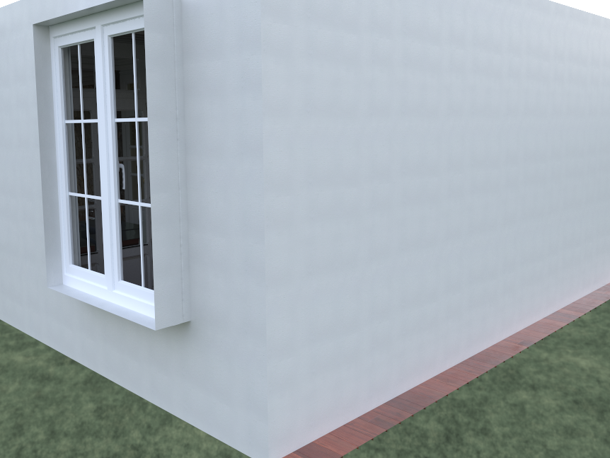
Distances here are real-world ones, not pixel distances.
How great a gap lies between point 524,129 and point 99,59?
143 inches

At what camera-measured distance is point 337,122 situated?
3.74 metres

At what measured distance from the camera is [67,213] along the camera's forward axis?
15.6 feet

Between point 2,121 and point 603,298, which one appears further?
point 603,298

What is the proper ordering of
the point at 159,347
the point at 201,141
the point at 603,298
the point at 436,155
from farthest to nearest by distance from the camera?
the point at 603,298, the point at 436,155, the point at 159,347, the point at 201,141

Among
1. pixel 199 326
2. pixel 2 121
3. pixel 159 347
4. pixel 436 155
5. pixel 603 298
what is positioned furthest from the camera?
pixel 603 298

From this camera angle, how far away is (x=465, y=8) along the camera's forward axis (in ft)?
15.3

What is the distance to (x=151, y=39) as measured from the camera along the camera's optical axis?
354cm

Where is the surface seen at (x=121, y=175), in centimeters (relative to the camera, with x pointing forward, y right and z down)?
(600, -178, -51)

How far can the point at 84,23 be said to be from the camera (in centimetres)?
420

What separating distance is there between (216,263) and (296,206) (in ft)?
1.98

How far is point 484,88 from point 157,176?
2765 millimetres

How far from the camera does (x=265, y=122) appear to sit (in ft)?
10.9

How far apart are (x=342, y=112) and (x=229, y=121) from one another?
2.33ft

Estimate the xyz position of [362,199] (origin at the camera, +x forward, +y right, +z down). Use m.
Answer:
(3.99, 0.37, -0.19)

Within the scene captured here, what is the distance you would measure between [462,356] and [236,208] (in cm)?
256

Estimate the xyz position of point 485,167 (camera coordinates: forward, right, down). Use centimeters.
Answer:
(511, 146, -50)

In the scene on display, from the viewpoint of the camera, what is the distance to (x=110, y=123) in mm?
4153

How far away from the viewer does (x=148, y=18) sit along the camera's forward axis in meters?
3.51

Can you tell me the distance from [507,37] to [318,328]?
3.03m

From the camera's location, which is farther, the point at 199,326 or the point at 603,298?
the point at 603,298

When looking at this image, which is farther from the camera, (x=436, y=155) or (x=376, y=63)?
(x=436, y=155)

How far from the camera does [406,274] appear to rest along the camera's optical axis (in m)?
4.44
